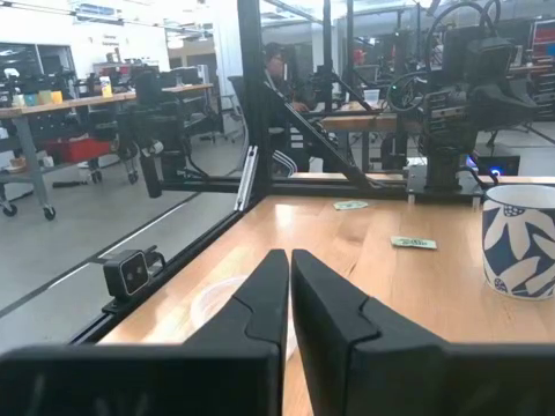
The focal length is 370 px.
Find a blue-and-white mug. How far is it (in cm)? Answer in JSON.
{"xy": [532, 213], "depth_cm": 35.7}
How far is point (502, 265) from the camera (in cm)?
39.5
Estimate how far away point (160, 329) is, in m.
0.402
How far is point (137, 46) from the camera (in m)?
5.449
